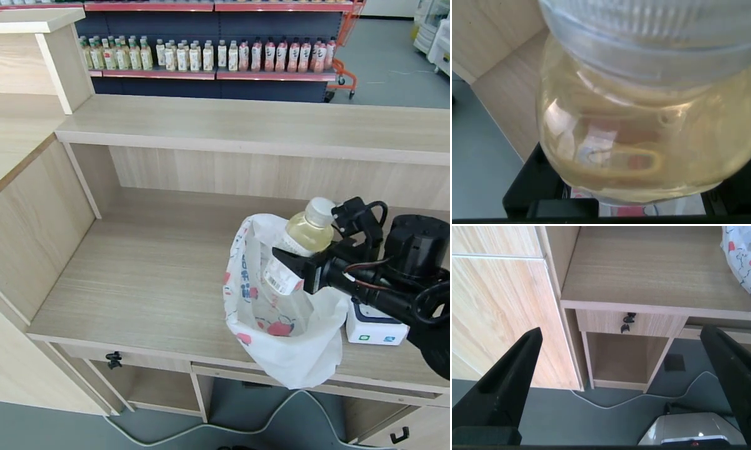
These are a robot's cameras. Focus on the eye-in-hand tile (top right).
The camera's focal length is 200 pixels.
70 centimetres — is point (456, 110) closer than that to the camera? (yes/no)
no

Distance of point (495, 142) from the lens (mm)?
Roughly 1370 millimetres from the viewpoint.

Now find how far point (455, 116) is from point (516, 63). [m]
It's about 1.339 metres.

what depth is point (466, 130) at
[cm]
Point (466, 130) sits about 146.4 centimetres away.

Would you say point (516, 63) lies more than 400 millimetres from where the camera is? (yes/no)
yes

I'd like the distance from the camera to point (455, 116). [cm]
The camera is 154.9 centimetres from point (455, 116).

